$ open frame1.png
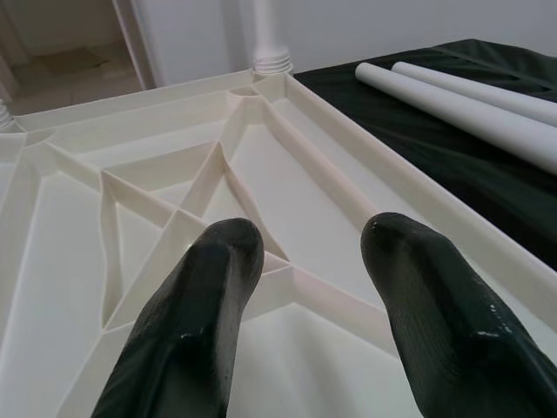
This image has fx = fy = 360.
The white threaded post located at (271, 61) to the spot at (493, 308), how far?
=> ~16.3 in
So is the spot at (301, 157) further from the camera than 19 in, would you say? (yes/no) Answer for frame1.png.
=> No
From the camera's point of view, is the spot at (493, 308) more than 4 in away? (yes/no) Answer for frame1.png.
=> No
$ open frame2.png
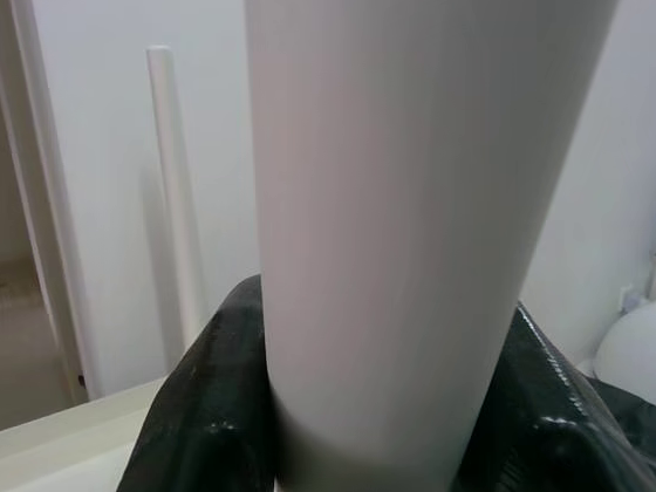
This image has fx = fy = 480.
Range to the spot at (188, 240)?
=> ~19.2 in
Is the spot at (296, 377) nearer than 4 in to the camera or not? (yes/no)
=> Yes
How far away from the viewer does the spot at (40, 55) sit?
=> ~18.8 in
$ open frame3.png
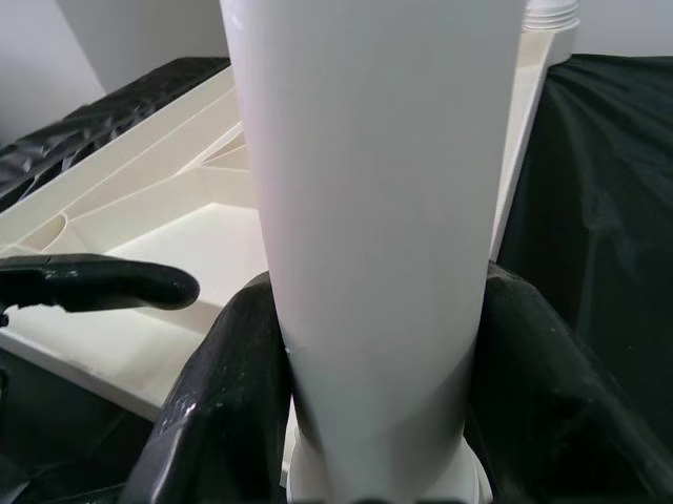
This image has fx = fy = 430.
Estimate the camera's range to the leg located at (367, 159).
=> ~2.1 in
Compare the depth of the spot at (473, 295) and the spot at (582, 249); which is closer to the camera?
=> The spot at (473, 295)
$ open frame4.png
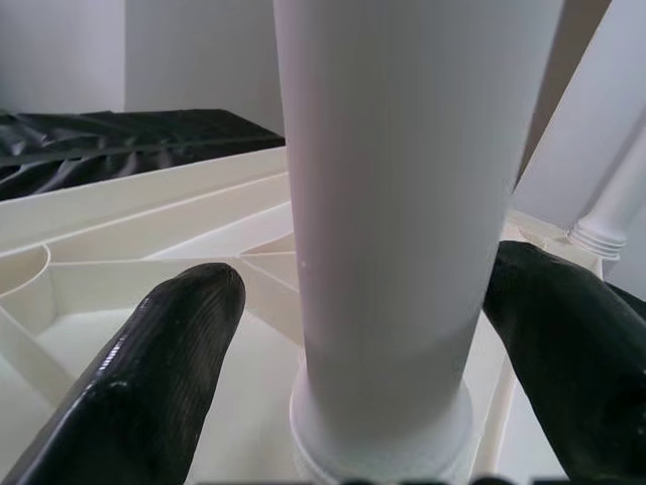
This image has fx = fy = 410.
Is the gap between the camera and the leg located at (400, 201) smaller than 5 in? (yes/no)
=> Yes
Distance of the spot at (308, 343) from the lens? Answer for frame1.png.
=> ~6.9 in
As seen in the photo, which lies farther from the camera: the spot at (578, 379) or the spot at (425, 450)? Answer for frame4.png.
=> The spot at (425, 450)
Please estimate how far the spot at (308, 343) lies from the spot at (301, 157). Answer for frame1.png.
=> ~6.7 in
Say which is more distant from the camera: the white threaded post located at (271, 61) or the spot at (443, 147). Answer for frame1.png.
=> The white threaded post located at (271, 61)
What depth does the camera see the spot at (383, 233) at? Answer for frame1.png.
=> ~3.5 in
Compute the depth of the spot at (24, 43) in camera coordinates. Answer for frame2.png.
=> ~18.8 in
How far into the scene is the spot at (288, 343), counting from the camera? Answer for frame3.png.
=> ~2.7 in
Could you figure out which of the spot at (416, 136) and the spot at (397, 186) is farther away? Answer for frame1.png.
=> The spot at (416, 136)
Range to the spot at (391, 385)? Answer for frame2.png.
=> ~2.1 in
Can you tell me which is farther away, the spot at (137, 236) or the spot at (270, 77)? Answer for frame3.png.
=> The spot at (137, 236)
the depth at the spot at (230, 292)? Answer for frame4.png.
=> ~3.5 in
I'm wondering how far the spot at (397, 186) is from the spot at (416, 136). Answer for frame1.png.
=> ~5.5 in
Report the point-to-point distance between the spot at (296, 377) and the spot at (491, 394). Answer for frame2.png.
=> ~1.0 in
